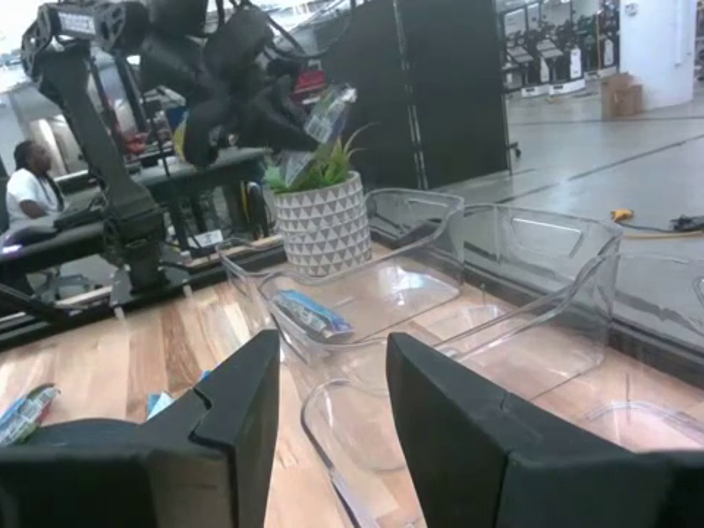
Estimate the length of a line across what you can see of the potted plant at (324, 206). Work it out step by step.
True size: about 12.9 cm
Opposite edges: (277, 217), (364, 198)
Size in the image = sqrt((364 - 277)^2 + (217 - 198)^2) = 89 px
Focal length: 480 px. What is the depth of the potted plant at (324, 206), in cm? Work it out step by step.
Distance = focal length * true size / size in the image = 480 * 12.9 / 89 = 69.6 cm
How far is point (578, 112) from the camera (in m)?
4.59
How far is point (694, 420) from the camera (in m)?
0.31
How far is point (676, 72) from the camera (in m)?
4.25
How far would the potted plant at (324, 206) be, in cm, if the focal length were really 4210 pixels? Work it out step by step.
Distance = focal length * true size / size in the image = 4210 * 12.9 / 89 = 610.2 cm
